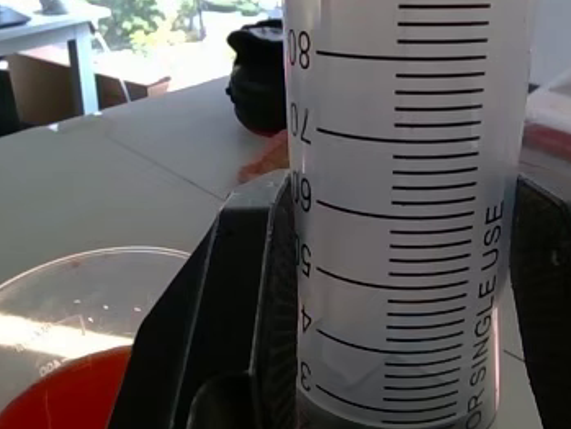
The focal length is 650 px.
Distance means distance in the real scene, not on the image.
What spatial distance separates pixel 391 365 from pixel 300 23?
0.163ft

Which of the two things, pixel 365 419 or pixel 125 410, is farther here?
pixel 365 419

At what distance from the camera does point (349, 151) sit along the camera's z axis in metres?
0.085

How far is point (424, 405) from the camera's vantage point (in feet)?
0.313

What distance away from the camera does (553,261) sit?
0.253 feet

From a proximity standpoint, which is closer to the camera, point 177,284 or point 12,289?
point 177,284

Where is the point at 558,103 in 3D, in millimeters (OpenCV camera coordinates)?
(212, -85, 485)

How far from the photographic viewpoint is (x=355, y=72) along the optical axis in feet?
0.263

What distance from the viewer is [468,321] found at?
0.303 ft

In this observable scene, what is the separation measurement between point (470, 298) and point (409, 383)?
0.050 feet

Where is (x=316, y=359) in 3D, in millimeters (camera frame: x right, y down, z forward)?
(5, 22, 99)

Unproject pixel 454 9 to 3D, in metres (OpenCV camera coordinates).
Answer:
(0.020, -0.025, 0.075)

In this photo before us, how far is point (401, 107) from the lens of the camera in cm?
8.0

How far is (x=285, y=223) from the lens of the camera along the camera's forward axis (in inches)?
3.55

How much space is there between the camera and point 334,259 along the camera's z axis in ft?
0.301

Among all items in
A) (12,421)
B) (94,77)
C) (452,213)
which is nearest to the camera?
(452,213)

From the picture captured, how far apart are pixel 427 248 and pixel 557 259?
0.017 metres

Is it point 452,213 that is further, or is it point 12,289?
point 12,289

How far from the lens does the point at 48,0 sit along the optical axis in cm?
109.5

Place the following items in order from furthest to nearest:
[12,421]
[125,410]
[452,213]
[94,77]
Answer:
[94,77] → [12,421] → [452,213] → [125,410]
